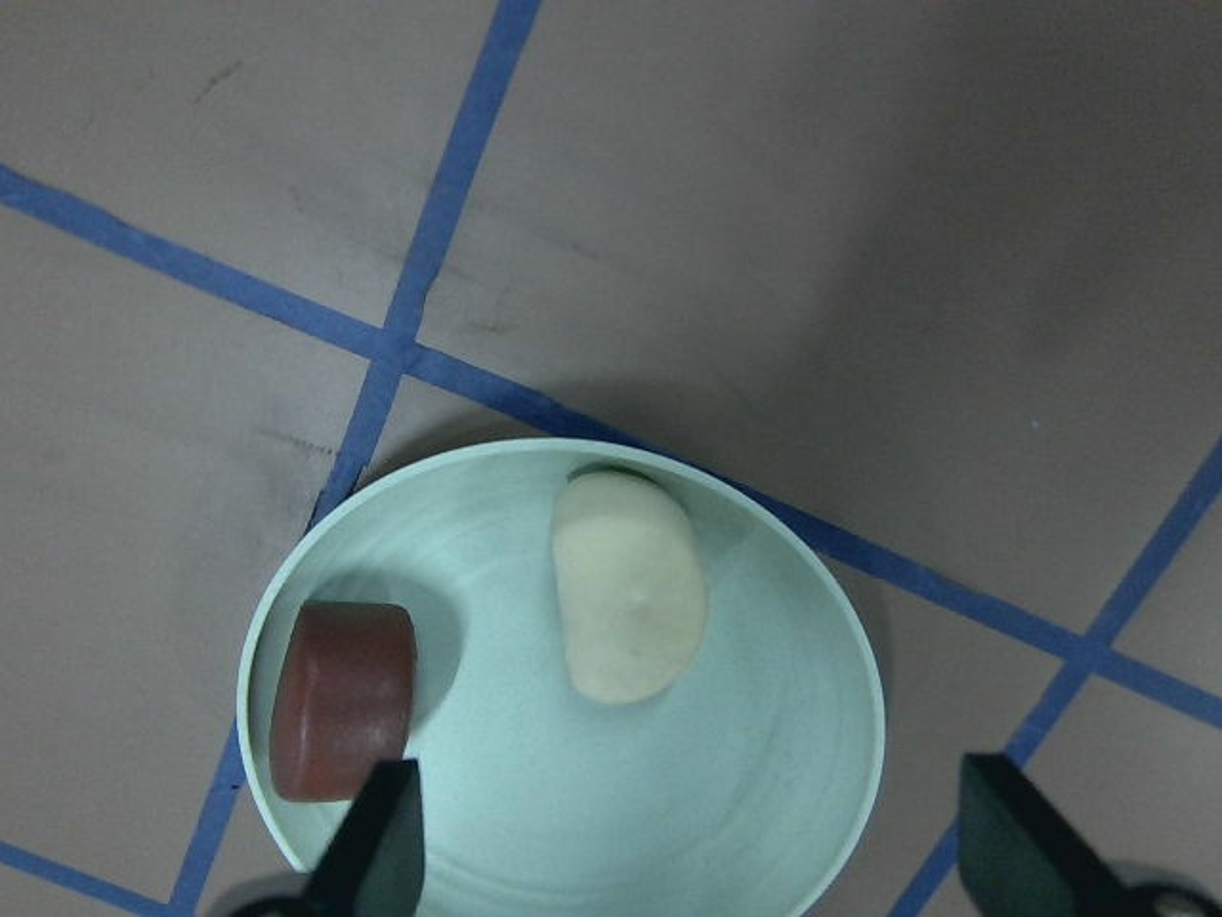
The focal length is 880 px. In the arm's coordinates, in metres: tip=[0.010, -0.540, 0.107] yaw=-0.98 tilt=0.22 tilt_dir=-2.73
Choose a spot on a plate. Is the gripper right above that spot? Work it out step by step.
Plate: pixel (715, 797)
Going straight down, the gripper lands at: (673, 579)
Error right in the image ≈ 0.017 m
Error up in the image ≈ -0.099 m
Image right, in the arm's axes = (cos(yaw), sin(yaw)) = (cos(-0.98), sin(-0.98)) = (0.557, -0.830)
Image up, in the arm's axes = (-sin(yaw), cos(yaw)) = (0.830, 0.557)
Move = error right × image right + error up × image up = 0.017 × (0.557, -0.830) + (-0.099) × (0.830, 0.557) = (-0.073, -0.069) m
Target = tip + move = (0.010, -0.540) + (-0.073, -0.069) = (-0.063, -0.609) m
Distance to move = √((-0.073)² + (-0.069)²) = 0.100 m
Lined up (within 0.02 m)? 0.100 ≥ 0.02, so no
